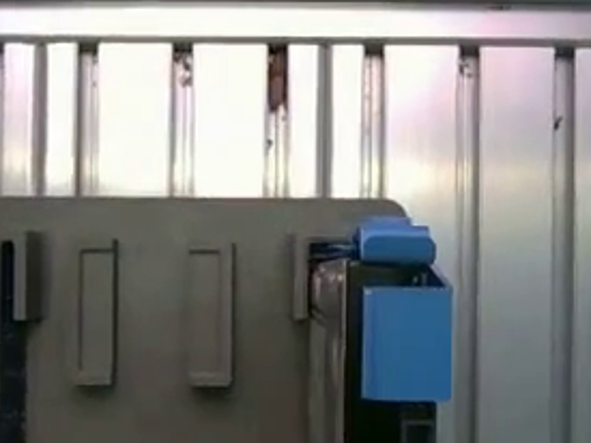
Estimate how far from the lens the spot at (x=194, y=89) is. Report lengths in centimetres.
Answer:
35.9cm
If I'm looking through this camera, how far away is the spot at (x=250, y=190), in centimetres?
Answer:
35.7cm
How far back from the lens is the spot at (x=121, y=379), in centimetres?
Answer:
34.2cm
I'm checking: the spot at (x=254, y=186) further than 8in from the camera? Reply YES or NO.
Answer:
YES
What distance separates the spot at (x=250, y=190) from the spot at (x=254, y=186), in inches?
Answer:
0.1in
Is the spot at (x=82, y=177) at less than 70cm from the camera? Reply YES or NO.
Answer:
YES
